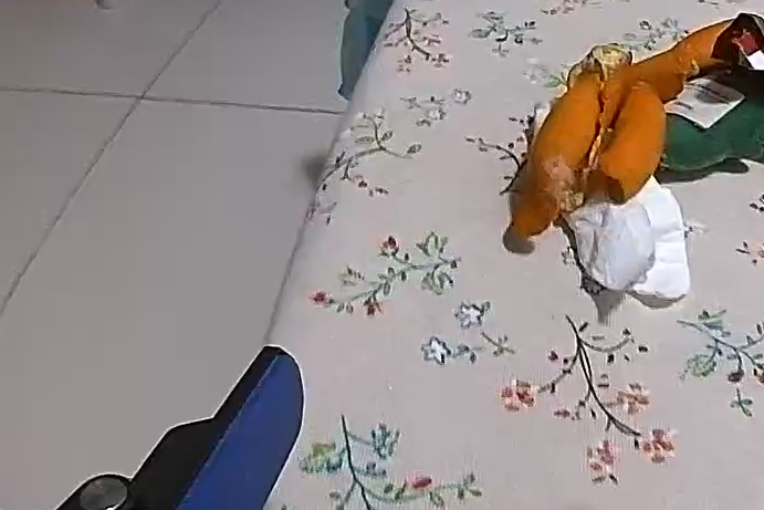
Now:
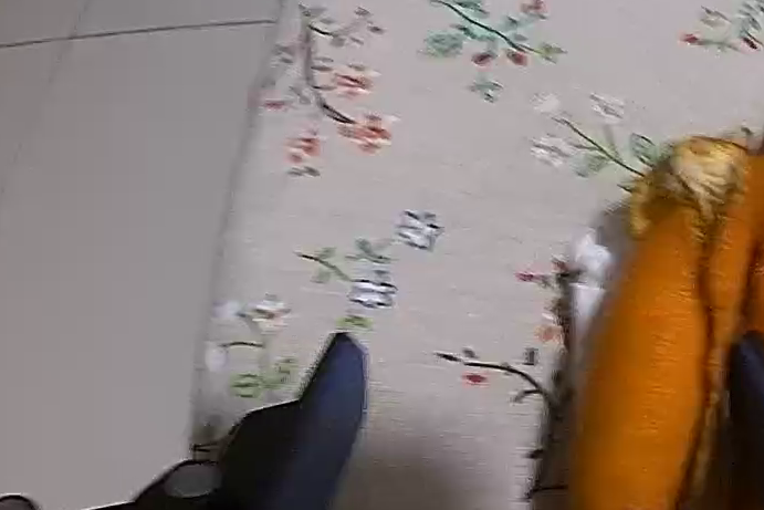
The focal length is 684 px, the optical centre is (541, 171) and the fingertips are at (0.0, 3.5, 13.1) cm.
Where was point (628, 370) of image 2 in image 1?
[561, 114]
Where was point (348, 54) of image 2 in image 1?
[430, 30]
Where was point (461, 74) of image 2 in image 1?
[489, 45]
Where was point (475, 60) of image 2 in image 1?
[497, 40]
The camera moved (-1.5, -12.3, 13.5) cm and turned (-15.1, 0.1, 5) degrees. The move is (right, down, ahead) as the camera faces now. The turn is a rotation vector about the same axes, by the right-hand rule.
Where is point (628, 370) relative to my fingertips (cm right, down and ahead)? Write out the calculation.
Match in image 1: (561, 114)
Lens distortion: small
Without the rotation = (561, 114) rotated by (15.1, -0.1, -5) degrees = (547, -77)
Shift in y = -77 - 370 = -447 px
Pixels from centre = -77 - 171 = -248 px
Depth = (focal length * move down - pixels from centre * move ahead) / shift = (684 * (-12.3) - (-248) * 13.5) / (-447) = (-8413.2 - (-3348)) / (-447) = -5065.2 / (-447) = 11.3 cm
Right of the camera = (x - centre x) * depth / focal length = (628 - 541) * 11.3 / 684 = 1.4 cm
Down from the camera = (y - centre y) * depth / focal length = (370 - 171) * 11.3 / 684 = 3.3 cm
From the fingertips = (right, down, depth) - fingertips = (1.4, 3.3, 11.3) - (0.0, 3.5, 13.1) = (1.4, -0.2, -1.8) cm
Is that point where the fingertips would close? yes
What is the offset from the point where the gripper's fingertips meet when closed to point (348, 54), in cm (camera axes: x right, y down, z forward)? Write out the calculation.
Match in image 1: (430, 30)
Lens distortion: small
Without the rotation = (430, 30) rotated by (15.1, -0.1, -5) degrees = (397, -162)
Shift in y = -162 - 54 = -216 px
Pixels from centre = -162 - 171 = -333 px
Depth = (focal length * move down - pixels from centre * move ahead) / shift = (684 * (-12.3) - (-333) * 13.5) / (-216) = (-8413.2 - (-4495.5)) / (-216) = -3917.7 / (-216) = 18.1 cm
Right of the camera ~ -5.3 cm
Down from the camera ~ -3.2 cm
From the fingertips = (right, down, depth) - fingertips = (-5.3, -3.2, 18.1) - (0.0, 3.5, 13.1) = (-5.3, -6.7, 5.0) cm
Is that point where the fingertips would close? no
